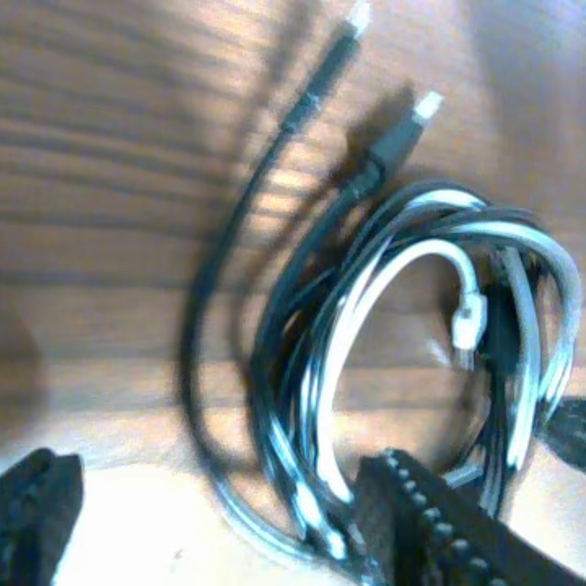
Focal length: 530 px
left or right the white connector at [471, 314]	Right.
